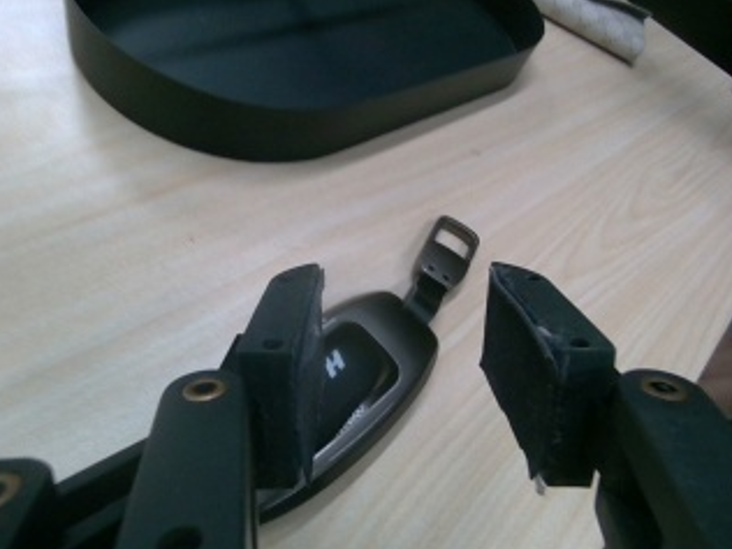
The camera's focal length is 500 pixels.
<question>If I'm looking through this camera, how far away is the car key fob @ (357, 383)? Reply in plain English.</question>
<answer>The depth is 5.9 inches.</answer>
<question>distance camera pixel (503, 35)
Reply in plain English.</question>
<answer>Looks like 14.2 inches.</answer>
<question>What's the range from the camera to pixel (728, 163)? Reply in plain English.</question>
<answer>14.7 inches, roughly.</answer>
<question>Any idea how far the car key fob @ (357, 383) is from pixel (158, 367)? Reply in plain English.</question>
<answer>Roughly 2.3 inches.</answer>
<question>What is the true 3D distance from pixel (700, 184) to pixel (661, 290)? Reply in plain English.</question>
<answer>Close to 5.2 inches.</answer>
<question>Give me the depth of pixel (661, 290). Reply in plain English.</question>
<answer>Pixel (661, 290) sits about 9.9 inches away.</answer>
